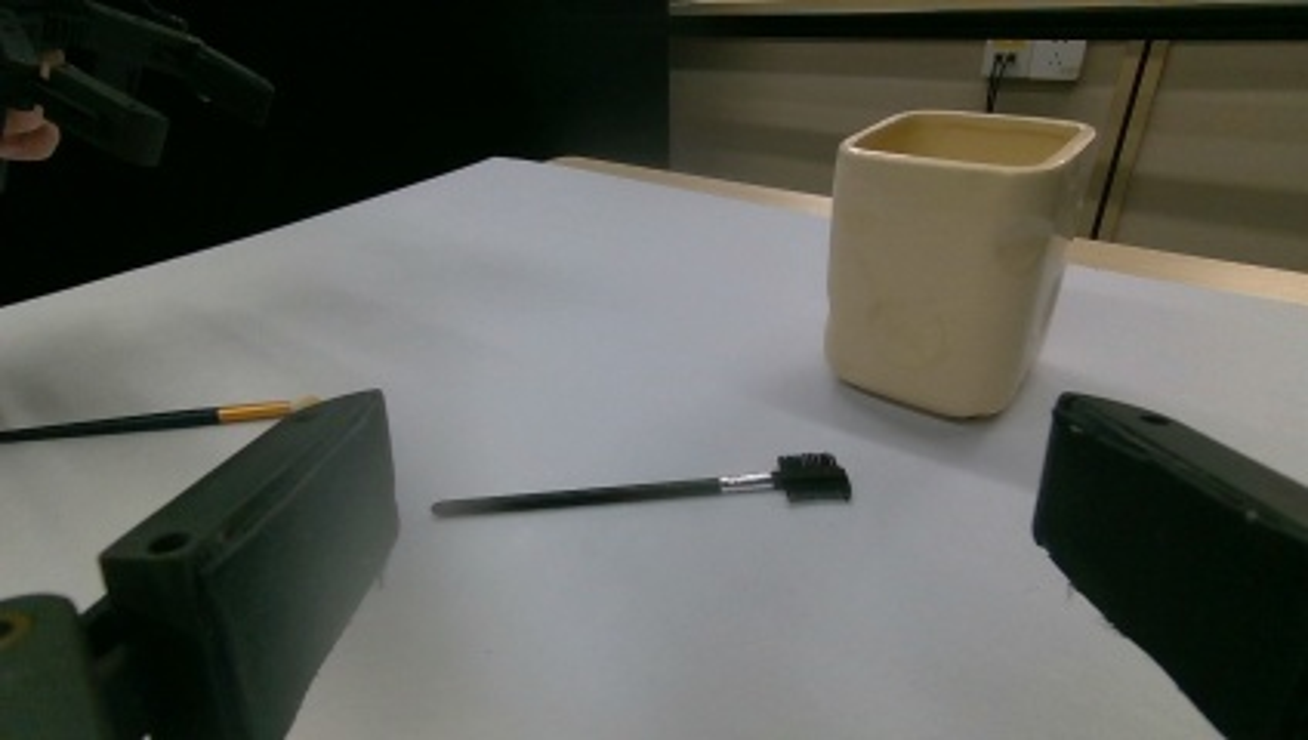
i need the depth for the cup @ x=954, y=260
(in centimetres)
About 24.5cm.
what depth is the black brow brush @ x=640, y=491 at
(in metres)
About 0.262m.
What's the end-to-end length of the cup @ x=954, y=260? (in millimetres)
About 134mm.
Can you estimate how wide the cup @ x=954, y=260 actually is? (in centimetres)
About 8.6cm.
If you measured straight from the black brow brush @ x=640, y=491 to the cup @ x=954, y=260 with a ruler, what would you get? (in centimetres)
About 14.6cm.
